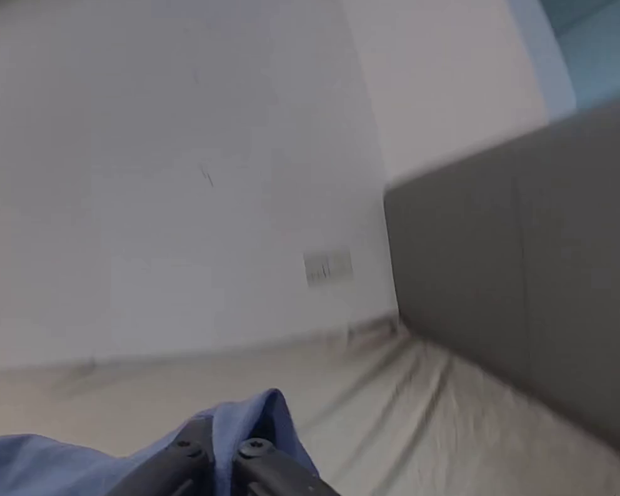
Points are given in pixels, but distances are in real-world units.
The distance of the point at (363,344) from the point at (212,187) is about 78 cm.
The estimated distance from the point at (332,141) to the point at (372,359) is 81 cm.
The z-distance from the camera to the point at (325,379) is 91 cm.
The 3D distance between the point at (392,426) and the point at (325,379) comes to 31 cm.
The point at (370,152) sits 136 cm from the camera.
Of the pair the point at (392,426) and the point at (212,187), the one farther out is the point at (212,187).
The z-distance from the camera to the point at (363,344) is 116 cm.
The point at (332,141) has a depth from the camera of 134 cm.
